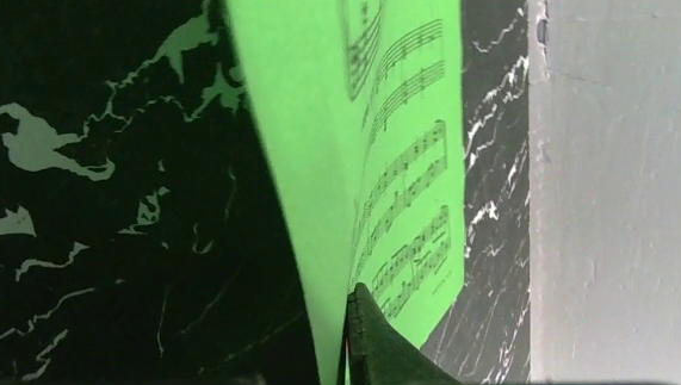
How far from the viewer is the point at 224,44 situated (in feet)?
0.40

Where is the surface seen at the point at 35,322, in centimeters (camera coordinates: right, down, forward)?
(-5.6, 2.4, 9.4)

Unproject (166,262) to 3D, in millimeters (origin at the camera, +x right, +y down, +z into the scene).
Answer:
(-39, 16, 117)

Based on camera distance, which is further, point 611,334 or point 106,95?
point 611,334

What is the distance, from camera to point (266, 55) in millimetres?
132

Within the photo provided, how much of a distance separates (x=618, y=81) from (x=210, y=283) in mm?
311

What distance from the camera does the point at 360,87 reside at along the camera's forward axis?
0.559ft

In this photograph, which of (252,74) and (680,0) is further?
(680,0)

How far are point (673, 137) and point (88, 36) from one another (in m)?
0.36

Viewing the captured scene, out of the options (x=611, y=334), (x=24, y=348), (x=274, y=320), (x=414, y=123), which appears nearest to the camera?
(x=24, y=348)

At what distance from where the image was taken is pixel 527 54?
32.8 cm

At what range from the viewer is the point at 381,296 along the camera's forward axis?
0.20 m

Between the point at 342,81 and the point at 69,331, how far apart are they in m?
0.10

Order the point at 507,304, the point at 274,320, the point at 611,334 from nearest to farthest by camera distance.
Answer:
the point at 274,320
the point at 507,304
the point at 611,334

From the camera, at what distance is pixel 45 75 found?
0.09 meters

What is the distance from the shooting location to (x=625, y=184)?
0.37 metres

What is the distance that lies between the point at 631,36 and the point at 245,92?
28.4 centimetres

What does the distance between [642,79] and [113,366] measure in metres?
0.34

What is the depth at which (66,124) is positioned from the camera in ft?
0.31

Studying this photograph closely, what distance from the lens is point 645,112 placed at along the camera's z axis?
337 mm

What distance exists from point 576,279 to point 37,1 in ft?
1.48

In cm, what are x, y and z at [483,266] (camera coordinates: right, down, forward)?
(9.0, 4.7, 32.0)

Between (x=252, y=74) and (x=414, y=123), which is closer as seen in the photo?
(x=252, y=74)
